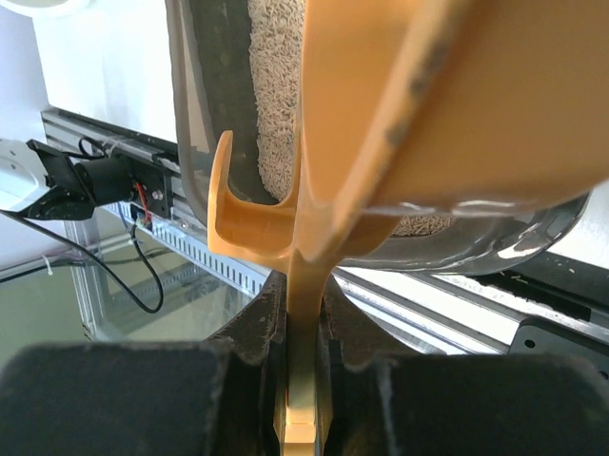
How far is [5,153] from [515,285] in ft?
1.558

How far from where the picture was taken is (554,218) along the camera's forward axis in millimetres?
210

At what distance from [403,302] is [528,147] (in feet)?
0.835

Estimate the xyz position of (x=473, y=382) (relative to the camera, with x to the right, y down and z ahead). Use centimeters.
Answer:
(1.5, 1.4, 3.3)

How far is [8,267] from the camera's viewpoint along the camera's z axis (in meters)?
0.722

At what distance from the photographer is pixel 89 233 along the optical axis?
2.512 ft

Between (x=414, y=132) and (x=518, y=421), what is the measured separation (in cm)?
5.4

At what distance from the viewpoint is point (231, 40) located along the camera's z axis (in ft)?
0.983

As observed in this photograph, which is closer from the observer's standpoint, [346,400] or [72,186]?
[346,400]

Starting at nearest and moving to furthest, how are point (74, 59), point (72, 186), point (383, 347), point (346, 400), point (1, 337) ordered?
point (346, 400) < point (383, 347) < point (72, 186) < point (74, 59) < point (1, 337)

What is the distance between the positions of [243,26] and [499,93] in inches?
11.43

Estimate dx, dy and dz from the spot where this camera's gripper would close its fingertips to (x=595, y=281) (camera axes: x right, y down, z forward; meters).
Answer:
(0.177, 0.016, 0.075)

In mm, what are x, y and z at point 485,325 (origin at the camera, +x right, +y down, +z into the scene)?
(131, 72, 271)

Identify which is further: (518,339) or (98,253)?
(98,253)

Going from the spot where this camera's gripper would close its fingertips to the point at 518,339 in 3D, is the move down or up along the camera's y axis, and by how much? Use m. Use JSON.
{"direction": "down", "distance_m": 0.061}

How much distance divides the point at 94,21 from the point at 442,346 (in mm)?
564

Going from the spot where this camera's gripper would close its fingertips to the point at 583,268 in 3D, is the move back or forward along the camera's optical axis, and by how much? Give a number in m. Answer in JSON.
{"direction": "forward", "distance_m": 0.077}

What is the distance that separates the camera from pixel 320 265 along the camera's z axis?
0.333 feet

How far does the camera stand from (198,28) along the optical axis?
271mm

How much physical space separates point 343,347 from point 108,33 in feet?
1.782

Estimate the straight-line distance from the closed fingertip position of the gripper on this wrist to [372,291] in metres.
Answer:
0.190

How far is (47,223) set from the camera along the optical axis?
0.746 m

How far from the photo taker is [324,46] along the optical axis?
8.8 centimetres

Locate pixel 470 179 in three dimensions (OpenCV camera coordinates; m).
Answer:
(0.033, -0.010, 0.075)

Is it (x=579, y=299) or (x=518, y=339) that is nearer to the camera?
(x=579, y=299)

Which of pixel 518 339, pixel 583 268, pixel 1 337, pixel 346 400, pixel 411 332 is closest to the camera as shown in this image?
pixel 346 400

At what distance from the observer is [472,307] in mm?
274
